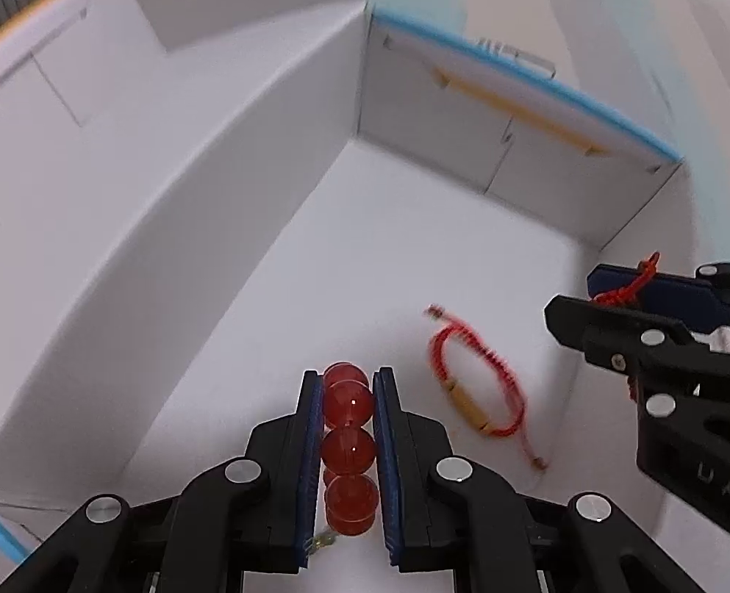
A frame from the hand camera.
Euclidean distance point <79, 287> to point <403, 466> (inches) ... 5
Euclidean distance point <506, 189> to point <331, 459> (inches) ... 11
Euclidean distance point <4, 181> to point <709, 392> (inches) ... 17
estimated depth of point <331, 459> (inches) ... 4
farther from viewpoint point <79, 287> vs point <245, 444> ... point <245, 444>
closer to camera (point <506, 189> vs point <709, 392>) ... point <709, 392>
which nearer point <4, 181> or point <403, 466> ... point <403, 466>
